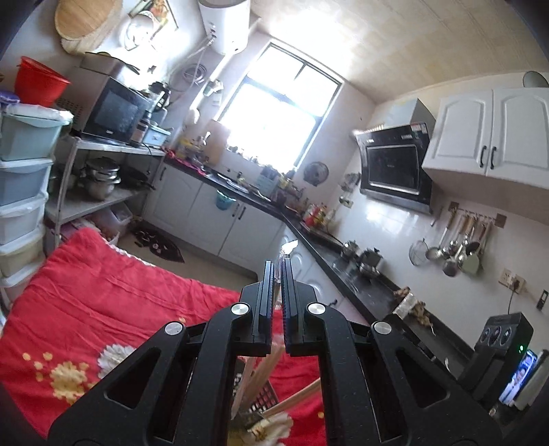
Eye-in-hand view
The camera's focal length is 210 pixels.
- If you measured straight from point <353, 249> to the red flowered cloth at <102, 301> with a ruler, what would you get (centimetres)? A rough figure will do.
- approximately 146 cm
